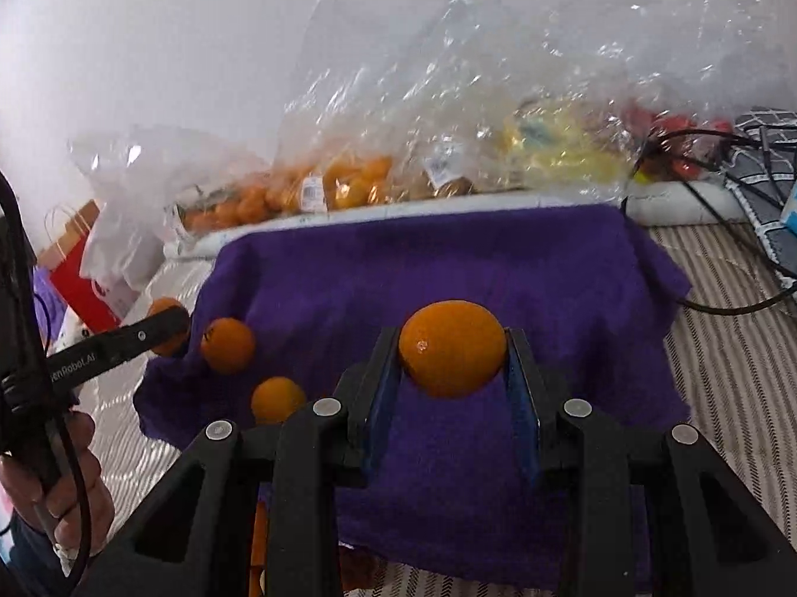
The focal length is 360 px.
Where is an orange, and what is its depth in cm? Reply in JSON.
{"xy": [453, 346], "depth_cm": 10.1}
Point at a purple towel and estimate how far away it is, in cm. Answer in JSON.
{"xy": [450, 504], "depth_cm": 13.5}
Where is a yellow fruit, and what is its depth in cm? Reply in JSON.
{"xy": [276, 397], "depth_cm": 17.3}
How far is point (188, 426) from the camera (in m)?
0.186
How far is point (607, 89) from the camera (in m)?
0.249
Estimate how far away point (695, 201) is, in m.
0.221
